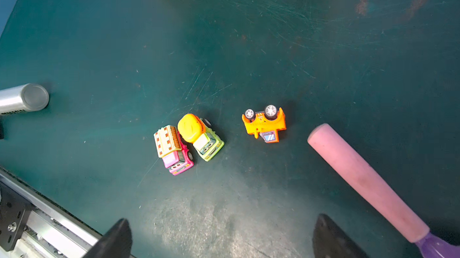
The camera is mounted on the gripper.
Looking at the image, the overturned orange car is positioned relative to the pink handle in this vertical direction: up.
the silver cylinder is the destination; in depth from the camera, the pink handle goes farther
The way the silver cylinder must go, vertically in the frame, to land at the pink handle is down.
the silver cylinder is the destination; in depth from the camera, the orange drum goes farther
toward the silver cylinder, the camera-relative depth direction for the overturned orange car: farther
